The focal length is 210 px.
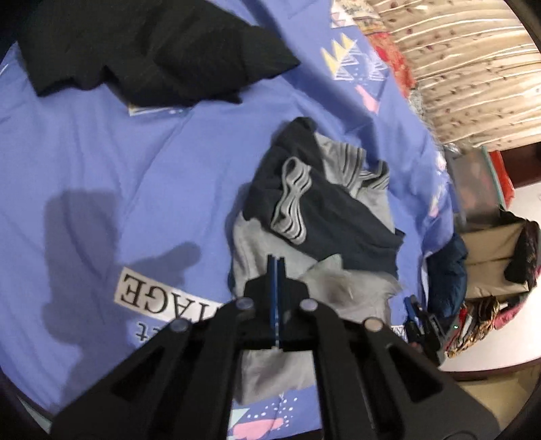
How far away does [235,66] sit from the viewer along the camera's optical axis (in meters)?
0.185

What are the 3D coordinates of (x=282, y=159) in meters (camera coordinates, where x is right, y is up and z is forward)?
(0.011, 0.073, 0.263)

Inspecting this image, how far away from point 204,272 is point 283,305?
0.137 meters

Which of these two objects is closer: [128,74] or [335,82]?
[128,74]

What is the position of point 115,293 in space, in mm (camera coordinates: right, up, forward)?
(-137, -67, 135)

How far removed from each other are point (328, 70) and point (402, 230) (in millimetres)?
526

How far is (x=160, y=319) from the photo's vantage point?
0.156 m

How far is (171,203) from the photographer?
0.185 meters

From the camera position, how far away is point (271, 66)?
0.206 metres

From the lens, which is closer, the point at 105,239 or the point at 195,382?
the point at 195,382

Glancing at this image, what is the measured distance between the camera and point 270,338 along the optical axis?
0.217ft

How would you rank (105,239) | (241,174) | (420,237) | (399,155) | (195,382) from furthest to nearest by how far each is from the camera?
(420,237)
(399,155)
(241,174)
(105,239)
(195,382)

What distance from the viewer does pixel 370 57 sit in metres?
0.341

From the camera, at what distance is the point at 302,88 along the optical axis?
1.117 feet

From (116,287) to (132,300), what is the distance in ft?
0.061

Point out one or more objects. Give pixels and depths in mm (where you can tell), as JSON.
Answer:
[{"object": "blue bedspread", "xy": [101, 152], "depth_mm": 143}, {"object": "crumpled garment", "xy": [314, 210], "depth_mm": 303}, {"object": "black garment", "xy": [145, 51]}, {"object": "blue printed cover", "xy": [118, 162], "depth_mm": 155}]

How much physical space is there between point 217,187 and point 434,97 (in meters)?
1.398

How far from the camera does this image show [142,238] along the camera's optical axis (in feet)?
0.530
